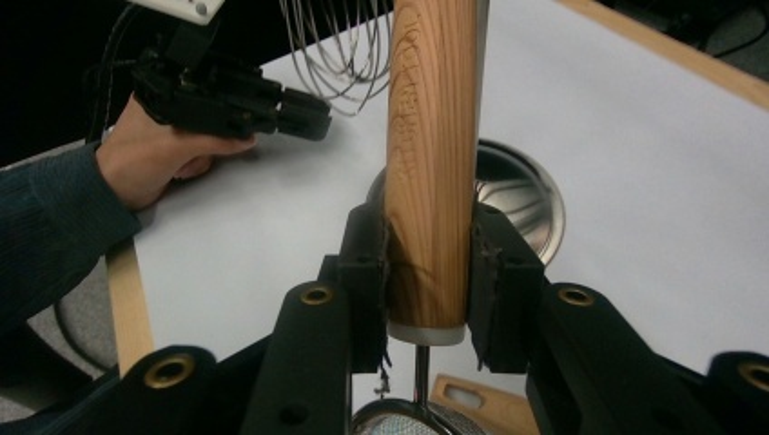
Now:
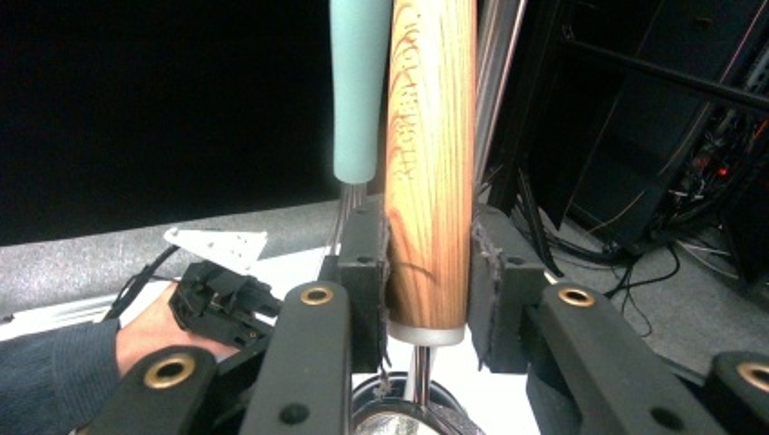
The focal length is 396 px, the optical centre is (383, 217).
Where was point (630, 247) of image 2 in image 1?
[707, 12]
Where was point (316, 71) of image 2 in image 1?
out of view
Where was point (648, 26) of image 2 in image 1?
out of view
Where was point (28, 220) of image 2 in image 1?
[39, 123]
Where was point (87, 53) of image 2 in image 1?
out of view
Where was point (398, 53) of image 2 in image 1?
moved
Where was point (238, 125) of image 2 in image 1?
out of view
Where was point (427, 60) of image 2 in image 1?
moved
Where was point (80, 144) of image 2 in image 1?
[45, 22]
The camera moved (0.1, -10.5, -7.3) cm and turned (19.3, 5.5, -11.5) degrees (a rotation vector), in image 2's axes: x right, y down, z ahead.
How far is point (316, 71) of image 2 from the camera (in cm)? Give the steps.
Match in image 1: out of view, so can't triangulate
Estimated depth ≈ 127.2 cm
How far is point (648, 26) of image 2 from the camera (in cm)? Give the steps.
Match in image 1: out of view, so can't triangulate
Estimated depth ≈ 129.8 cm
